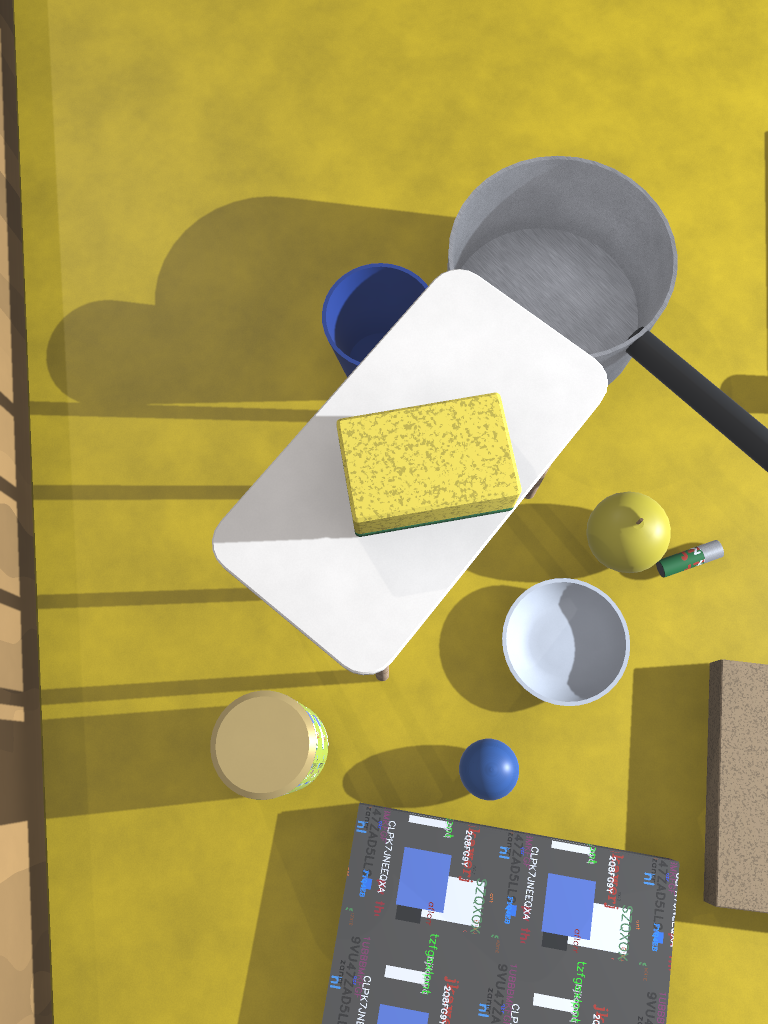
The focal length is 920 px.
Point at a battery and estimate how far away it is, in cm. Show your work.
Location: (690, 558)
Edge pixels: (658, 569), (722, 547)
Size in the image = sqrt((722 - 658)^2 + (569 - 547)^2) = 68 px
Physical size ≈ 5.3 cm
Depth = focal length * physical size / size in the image = 920 * 5.3 / 68 = 71.7 cm
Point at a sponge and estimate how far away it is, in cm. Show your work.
Location: (428, 464)
Edge pixels: (345, 478), (512, 449)
Size in the image = sqrt((512 - 345)^2 + (478 - 449)^2) = 169 px
Physical size ≈ 9.0 cm
Depth = focal length * physical size / size in the image = 920 * 9.0 / 169 = 49.0 cm
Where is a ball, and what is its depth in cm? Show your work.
Location: (489, 769)
Edge pixels: (489, 739), (489, 799)
Size in the image = 799 - 739 = 60 px
Physical size ≈ 4.1 cm
Depth = focal length * physical size / size in the image = 920 * 4.1 / 60 = 62.9 cm
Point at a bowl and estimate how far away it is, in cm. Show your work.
Location: (566, 642)
Edge pixels: (502, 642), (629, 642)
Size in the image = 629 - 502 = 127 px
Physical size ≈ 9.4 cm
Depth = focal length * physical size / size in the image = 920 * 9.4 / 127 = 68.1 cm
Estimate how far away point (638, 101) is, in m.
0.830
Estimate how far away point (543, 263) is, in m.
0.784
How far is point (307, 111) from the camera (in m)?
0.830
